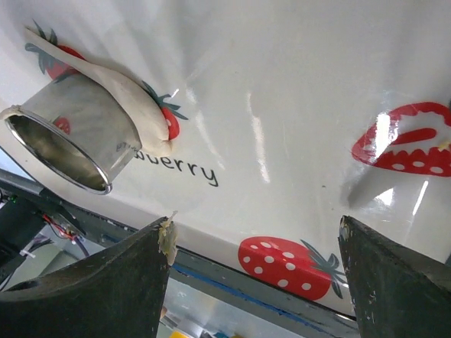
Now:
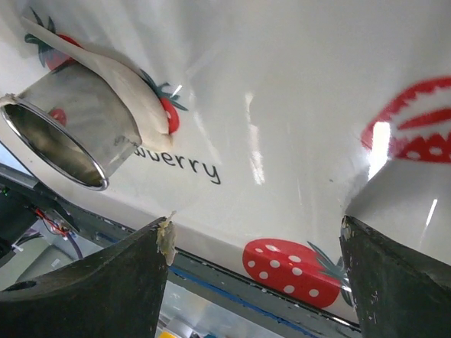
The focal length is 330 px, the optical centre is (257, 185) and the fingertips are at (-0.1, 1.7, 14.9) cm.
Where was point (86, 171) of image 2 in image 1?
[89, 176]
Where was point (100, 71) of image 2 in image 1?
[102, 81]
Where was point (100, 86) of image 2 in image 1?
[101, 94]
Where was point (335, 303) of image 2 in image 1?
[327, 296]
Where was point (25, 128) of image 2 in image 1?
[29, 136]
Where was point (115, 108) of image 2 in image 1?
[116, 115]
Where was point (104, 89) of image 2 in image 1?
[105, 97]
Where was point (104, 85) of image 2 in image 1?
[105, 93]
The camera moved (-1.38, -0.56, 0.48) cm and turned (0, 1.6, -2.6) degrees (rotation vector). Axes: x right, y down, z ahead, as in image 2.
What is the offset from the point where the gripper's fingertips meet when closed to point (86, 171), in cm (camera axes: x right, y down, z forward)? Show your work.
In image 1: (89, 176)
Lens distortion: small
With the camera's turn undone = (89, 176) rotated by (0, -1.6, 2.6) degrees = (78, 168)
Disparity in x = 78 − 86 = -8 px, too small to triangulate
Depth ≈ 17.9 cm
Right of the camera = (x − centre x) × depth ÷ focal length = (86 − 257) × 17.9 ÷ 330 = -9.3 cm
Down from the camera = (y − centre y) × depth ÷ focal length = (171 − 185) × 17.9 ÷ 330 = -0.8 cm
From the fingertips = (right, down, depth) − fingertips = (-9.3, -0.8, 17.9) − (-0.1, 1.7, 14.9) = (-9.2, -2.5, 3.0) cm
Is that point where the fingertips would close? no
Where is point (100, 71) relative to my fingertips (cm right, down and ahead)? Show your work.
In image 1: (102, 81)
Lens distortion: small
With the camera's turn undone = (102, 81) rotated by (0, -1.6, 2.6) degrees = (96, 72)
Disparity in x = 96 − 100 = -4 px, too small to triangulate
Depth ≈ 14.6 cm
Right of the camera = (x − centre x) × depth ÷ focal length = (100 − 257) × 14.6 ÷ 330 = -6.9 cm
Down from the camera = (y − centre y) × depth ÷ focal length = (71 − 185) × 14.6 ÷ 330 = -5.0 cm
From the fingertips = (right, down, depth) − fingertips = (-6.9, -5.0, 14.6) − (-0.1, 1.7, 14.9) = (-6.8, -6.7, -0.3) cm
Is that point where the fingertips would close? no
